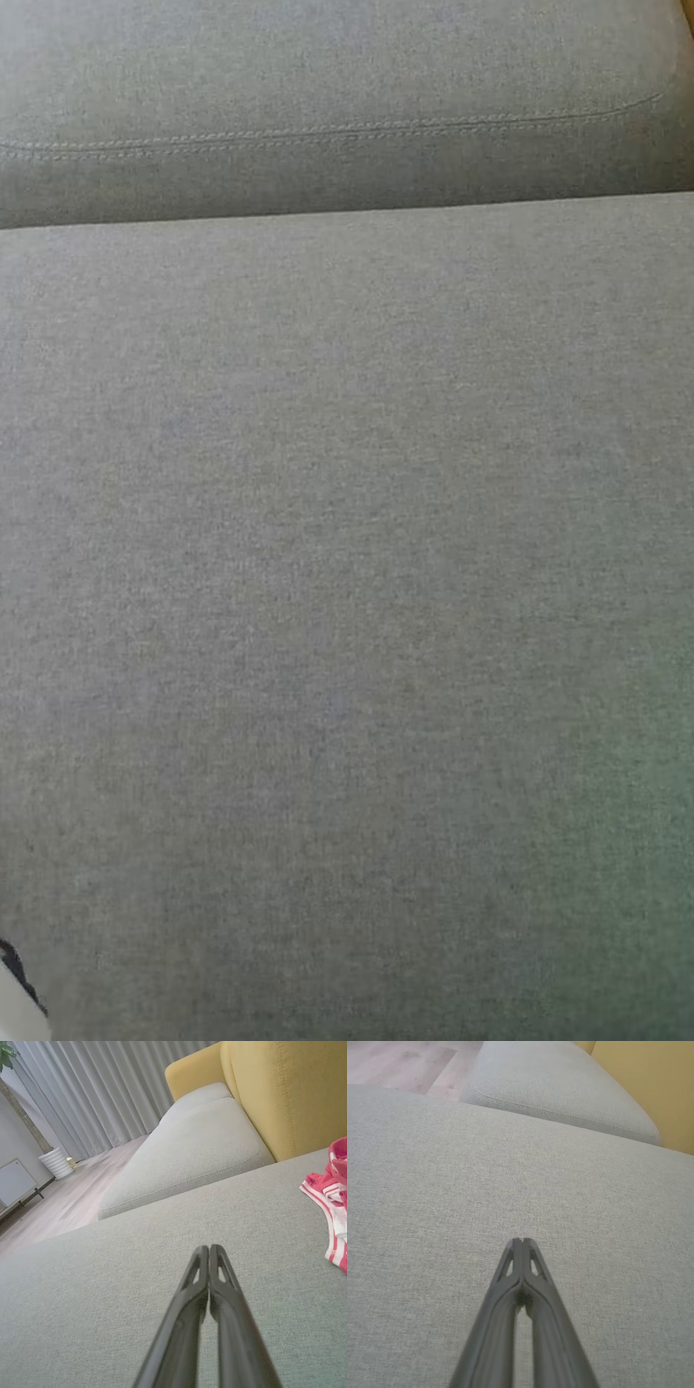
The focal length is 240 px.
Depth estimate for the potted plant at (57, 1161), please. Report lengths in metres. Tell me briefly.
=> Close to 3.52m.
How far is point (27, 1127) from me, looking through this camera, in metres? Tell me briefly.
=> It's about 3.41m away.
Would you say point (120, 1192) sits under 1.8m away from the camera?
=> Yep
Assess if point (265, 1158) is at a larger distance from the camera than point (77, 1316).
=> Yep
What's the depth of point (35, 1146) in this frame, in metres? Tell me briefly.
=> 3.53m from the camera.
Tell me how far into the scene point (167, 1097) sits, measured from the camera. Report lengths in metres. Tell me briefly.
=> 3.65m or so.
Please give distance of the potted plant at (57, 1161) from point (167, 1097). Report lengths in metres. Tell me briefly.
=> Roughly 1.79m.
